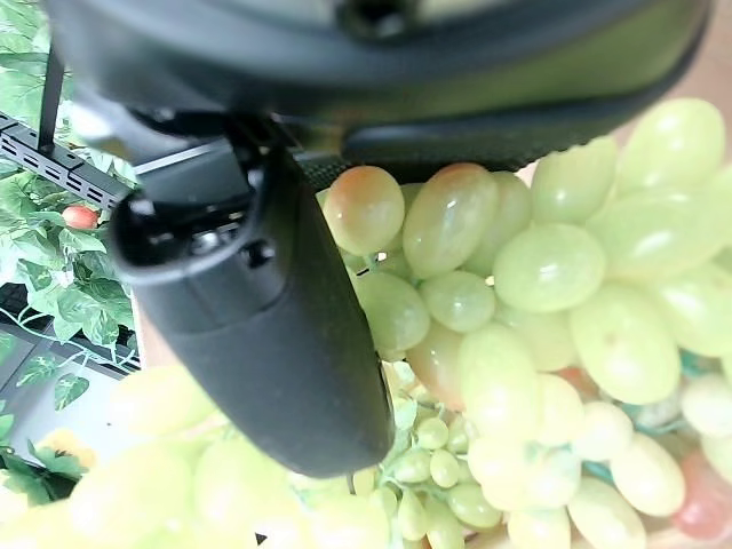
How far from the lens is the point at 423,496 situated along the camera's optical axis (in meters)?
0.169

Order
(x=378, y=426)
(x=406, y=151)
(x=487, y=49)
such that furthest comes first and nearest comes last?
(x=378, y=426) > (x=406, y=151) > (x=487, y=49)

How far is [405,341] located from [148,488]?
76 millimetres

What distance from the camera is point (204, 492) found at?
0.302 feet

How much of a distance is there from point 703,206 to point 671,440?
3.36 inches

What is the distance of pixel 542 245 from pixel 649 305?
0.034 metres

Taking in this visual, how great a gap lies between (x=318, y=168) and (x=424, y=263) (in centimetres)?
3.8

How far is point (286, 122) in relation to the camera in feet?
0.176

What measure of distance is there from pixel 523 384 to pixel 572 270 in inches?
1.32

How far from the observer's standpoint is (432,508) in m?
0.167

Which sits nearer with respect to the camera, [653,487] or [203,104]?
[203,104]

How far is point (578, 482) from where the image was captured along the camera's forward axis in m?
0.123

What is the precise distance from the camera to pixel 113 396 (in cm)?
10.3

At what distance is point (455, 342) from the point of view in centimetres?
9.8

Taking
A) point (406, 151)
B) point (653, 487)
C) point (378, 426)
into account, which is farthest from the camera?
point (653, 487)

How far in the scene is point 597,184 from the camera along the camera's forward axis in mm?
98

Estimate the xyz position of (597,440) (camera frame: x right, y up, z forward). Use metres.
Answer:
(0.081, -0.054, 0.117)

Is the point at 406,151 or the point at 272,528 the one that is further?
the point at 272,528

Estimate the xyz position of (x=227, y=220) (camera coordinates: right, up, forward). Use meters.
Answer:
(-0.021, 0.010, 0.053)

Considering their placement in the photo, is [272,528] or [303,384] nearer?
[303,384]

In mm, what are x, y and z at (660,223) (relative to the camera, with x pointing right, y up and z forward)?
(78, 16, 89)

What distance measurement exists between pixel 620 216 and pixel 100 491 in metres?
0.159

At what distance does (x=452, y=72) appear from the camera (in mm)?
42
